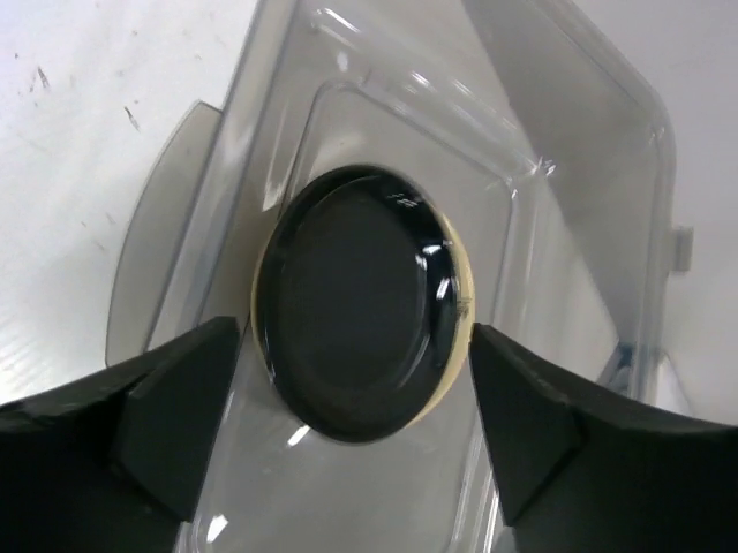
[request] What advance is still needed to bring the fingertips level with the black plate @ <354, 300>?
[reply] 7.1 cm
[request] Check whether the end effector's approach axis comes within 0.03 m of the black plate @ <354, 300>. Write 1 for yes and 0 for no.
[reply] 0
